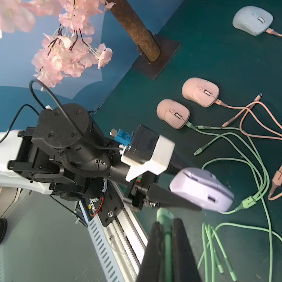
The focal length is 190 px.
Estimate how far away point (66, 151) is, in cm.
24.1
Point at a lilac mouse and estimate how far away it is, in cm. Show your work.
Position in the image: (202, 187)
Edges: (176, 174), (232, 203)
Size in pixels = √((232 - 176)² + (203 - 174)²) = 63 px
Actual size ≈ 6.6 cm
Depth = focal length · actual size / size in pixels = 190 · 6.6 / 63 = 19.9 cm
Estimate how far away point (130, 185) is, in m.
0.26
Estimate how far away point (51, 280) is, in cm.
50.8
